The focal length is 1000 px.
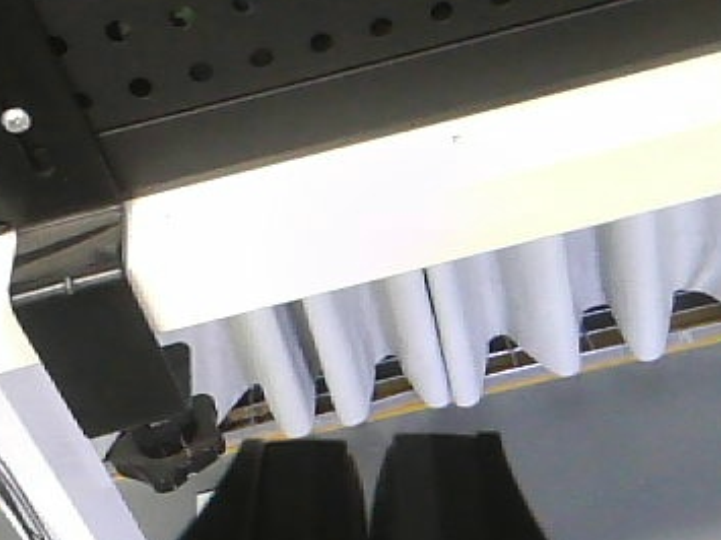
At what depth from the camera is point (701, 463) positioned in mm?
1206

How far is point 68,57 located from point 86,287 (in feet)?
0.20

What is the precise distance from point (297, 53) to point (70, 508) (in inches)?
21.23

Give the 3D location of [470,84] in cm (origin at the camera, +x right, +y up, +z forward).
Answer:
(3.1, 5.3, 28.2)

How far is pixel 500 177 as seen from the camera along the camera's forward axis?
26.9 centimetres

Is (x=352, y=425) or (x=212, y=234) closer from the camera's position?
(x=212, y=234)

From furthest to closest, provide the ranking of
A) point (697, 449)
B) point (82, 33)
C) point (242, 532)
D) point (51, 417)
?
1. point (697, 449)
2. point (51, 417)
3. point (82, 33)
4. point (242, 532)

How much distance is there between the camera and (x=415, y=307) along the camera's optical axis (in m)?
1.21

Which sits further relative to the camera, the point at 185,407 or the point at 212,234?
the point at 185,407

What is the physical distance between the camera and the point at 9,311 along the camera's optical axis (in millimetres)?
273

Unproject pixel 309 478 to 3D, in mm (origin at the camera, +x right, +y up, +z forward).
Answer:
(-5, -21, 102)

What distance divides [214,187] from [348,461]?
0.624ft

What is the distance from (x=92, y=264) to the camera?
268 millimetres

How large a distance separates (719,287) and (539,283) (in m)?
0.28

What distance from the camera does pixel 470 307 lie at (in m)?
1.26

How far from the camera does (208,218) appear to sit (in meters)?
0.28

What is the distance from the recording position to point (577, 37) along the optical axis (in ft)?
0.91

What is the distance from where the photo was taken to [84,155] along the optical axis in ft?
0.90

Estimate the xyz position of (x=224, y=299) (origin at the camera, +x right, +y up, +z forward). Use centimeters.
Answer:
(-3.8, -0.8, 27.8)

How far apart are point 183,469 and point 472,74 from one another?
0.510 feet

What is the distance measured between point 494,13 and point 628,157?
2.11 inches

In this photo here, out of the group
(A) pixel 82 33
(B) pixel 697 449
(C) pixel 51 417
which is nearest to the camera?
(A) pixel 82 33

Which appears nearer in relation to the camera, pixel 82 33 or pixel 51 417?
pixel 82 33
